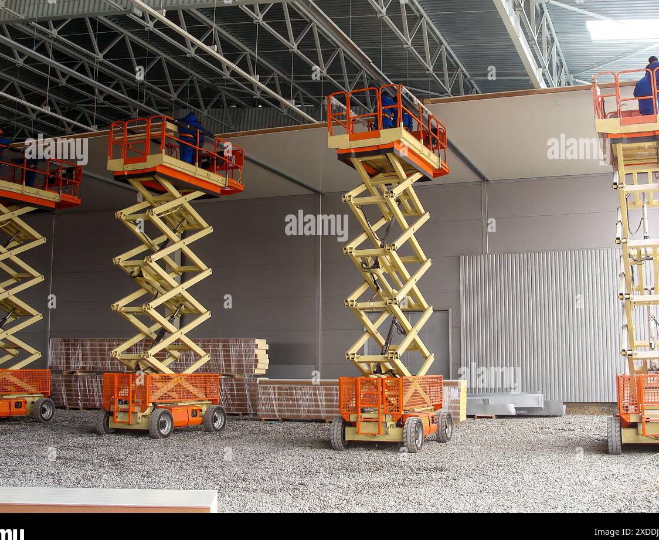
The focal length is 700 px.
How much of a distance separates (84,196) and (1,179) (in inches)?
220

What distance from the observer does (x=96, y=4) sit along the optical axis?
1734cm

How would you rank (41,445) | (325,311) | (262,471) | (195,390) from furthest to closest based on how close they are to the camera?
(325,311) > (195,390) > (41,445) > (262,471)

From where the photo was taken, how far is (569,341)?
2198 centimetres

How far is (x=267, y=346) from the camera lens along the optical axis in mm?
23047

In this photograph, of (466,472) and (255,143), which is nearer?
(466,472)

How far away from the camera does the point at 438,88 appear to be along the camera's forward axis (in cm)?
2434

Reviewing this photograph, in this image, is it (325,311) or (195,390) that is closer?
(195,390)

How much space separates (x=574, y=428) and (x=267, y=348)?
9494mm

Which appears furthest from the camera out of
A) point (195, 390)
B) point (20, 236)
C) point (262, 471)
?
point (20, 236)

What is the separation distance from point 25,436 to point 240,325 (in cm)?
1118

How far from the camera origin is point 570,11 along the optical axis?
734 inches

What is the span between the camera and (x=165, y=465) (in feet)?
38.0

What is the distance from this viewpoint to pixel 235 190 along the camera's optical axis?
62.9ft

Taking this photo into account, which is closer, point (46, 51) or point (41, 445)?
point (41, 445)

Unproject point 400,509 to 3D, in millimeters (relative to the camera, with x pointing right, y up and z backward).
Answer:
(805, -2729, -8075)

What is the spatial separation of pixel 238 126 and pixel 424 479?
20.5 m

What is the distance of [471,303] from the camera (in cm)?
2350

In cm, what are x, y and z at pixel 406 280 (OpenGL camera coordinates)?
(166, -23, -1526)

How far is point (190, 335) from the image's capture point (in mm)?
26988

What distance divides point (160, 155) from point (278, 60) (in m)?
8.40

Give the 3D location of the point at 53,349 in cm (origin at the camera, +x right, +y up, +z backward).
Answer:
(-937, -270, -2364)
